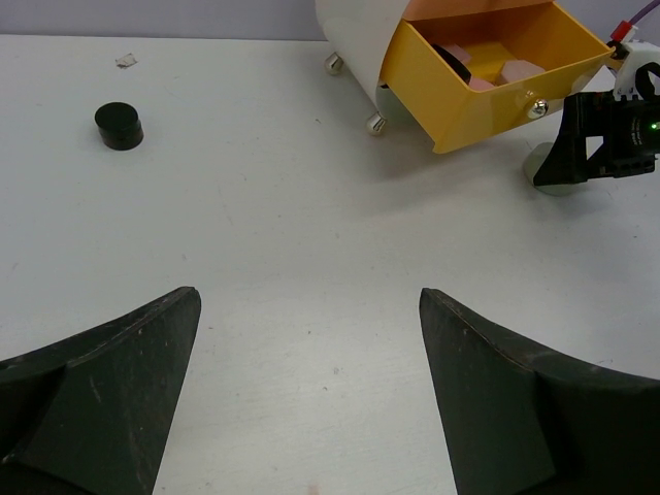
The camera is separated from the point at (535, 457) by 69 mm.
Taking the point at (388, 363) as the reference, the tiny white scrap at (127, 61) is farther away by 133 mm.
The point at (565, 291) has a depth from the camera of 478 mm.
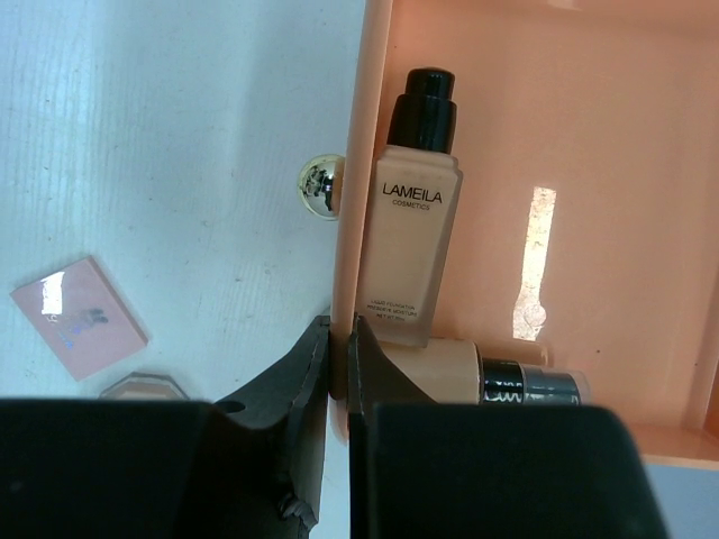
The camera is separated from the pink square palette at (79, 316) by 297 mm.
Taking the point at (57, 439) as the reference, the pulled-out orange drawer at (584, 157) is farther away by 135 mm.
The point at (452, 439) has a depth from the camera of 32 mm.
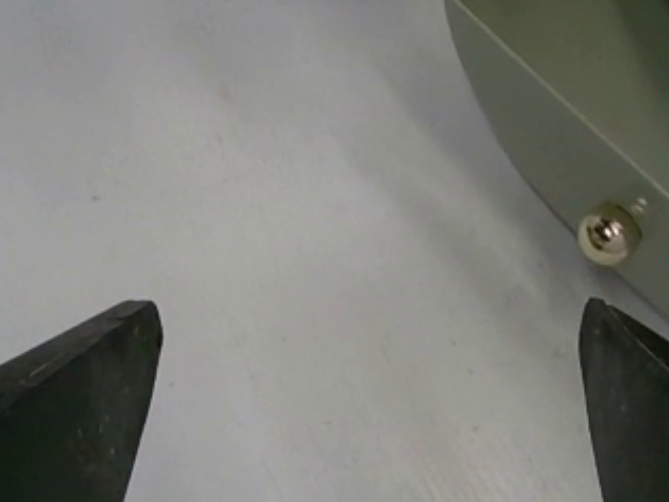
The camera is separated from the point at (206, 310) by 365 mm.
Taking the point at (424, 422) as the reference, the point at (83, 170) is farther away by 57 mm.
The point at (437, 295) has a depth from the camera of 360 mm.
